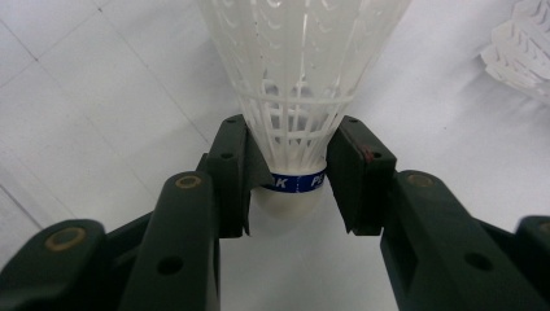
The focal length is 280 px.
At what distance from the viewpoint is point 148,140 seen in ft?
0.35

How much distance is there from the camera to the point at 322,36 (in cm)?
6.7

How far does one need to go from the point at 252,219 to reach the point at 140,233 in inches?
1.97

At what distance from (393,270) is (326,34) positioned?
0.06m

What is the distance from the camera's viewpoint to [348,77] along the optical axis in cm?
7.6

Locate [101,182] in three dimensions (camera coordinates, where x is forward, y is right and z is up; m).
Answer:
(0.108, -0.067, -0.010)

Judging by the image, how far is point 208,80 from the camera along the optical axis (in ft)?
0.35

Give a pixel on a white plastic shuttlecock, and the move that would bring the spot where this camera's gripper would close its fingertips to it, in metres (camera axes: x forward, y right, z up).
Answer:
[302, 71], offset (-0.036, 0.002, 0.017)

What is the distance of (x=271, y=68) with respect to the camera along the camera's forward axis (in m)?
0.07

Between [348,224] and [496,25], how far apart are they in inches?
4.04

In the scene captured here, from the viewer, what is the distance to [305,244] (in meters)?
0.12

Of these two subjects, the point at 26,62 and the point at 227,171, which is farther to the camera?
the point at 26,62

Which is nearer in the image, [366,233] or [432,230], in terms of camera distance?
[432,230]

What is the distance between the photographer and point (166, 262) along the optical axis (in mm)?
54

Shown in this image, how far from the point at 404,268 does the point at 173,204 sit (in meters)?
0.06

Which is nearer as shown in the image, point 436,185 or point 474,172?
point 436,185

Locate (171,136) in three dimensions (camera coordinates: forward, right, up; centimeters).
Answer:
(10.8, -4.0, 0.7)

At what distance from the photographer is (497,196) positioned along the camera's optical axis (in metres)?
0.12
